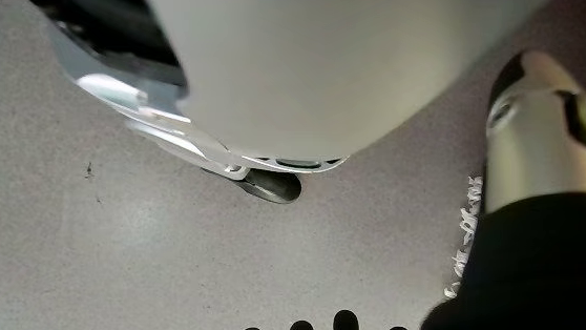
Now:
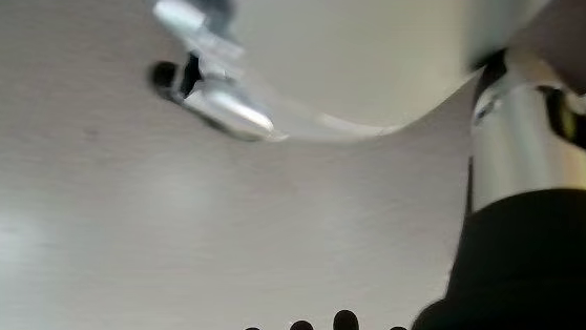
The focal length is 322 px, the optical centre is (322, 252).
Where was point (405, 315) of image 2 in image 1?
[401, 323]
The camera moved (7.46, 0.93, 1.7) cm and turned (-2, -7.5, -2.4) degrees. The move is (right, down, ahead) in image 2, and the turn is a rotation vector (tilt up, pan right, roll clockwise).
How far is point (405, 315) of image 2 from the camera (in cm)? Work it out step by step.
Same point in image 1: (401, 323)
Lens distortion: small
Without the rotation = (401, 323) rotated by (2, 7.5, 2.4) degrees = (444, 318)
Disparity in x = 444 - 405 = 39 px
Pixels from centre = 444 - 322 = 122 px
Depth = (focal length × move right - pixels from centre × move ahead) / disparity = (322 × 7.46 - 122 × 1.7) / 39 = (2402.12 - 207.4) / 39 = 2194.72 / 39 = 56.3 cm
